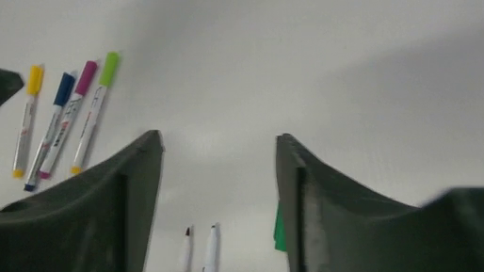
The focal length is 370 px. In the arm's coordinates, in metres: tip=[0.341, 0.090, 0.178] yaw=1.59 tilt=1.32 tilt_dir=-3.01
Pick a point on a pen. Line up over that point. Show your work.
Pen: at (36, 73)
Going straight down, the gripper lands at: (315, 196)
Error right in the image ≈ -0.336 m
Error up in the image ≈ 0.166 m
Image right, in the arm's axes = (cos(yaw), sin(yaw)) = (cos(1.59), sin(1.59)) = (-0.019, 1.000)
Image up, in the arm's axes = (-sin(yaw), cos(yaw)) = (-1.000, -0.019)
Move = error right × image right + error up × image up = -0.336 × (-0.019, 1.000) + 0.166 × (-1.000, -0.019) = (-0.160, -0.339) m
New position = tip + move = (0.341, 0.090) + (-0.160, -0.339) = (0.181, -0.249) m
Length of the move = √((-0.160)² + (-0.339)²) = 0.375 m
Lined up before the move (within 0.02 m)? 0.375 ≥ 0.02, so no
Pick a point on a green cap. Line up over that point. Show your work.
Green cap: at (111, 60)
Going straight down, the gripper lands at: (315, 196)
Error right in the image ≈ -0.217 m
Error up in the image ≈ 0.161 m
Image right, in the arm's axes = (cos(yaw), sin(yaw)) = (cos(1.59), sin(1.59)) = (-0.019, 1.000)
Image up, in the arm's axes = (-sin(yaw), cos(yaw)) = (-1.000, -0.019)
Move = error right × image right + error up × image up = -0.217 × (-0.019, 1.000) + 0.161 × (-1.000, -0.019) = (-0.157, -0.220) m
New position = tip + move = (0.341, 0.090) + (-0.157, -0.220) = (0.184, -0.130) m
Length of the move = √((-0.157)² + (-0.220)²) = 0.270 m
Lined up before the move (within 0.02 m)? 0.270 ≥ 0.02, so no
